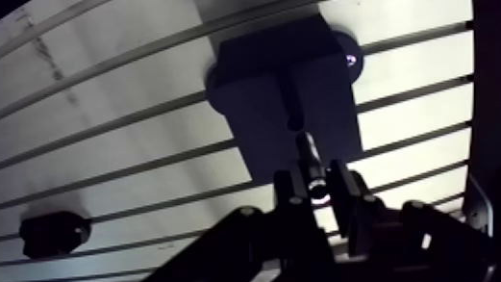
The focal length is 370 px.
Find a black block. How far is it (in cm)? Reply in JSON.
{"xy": [259, 98], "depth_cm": 20.4}
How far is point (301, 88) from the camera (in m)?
0.202
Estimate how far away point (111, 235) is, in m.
0.380
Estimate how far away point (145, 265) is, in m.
0.413
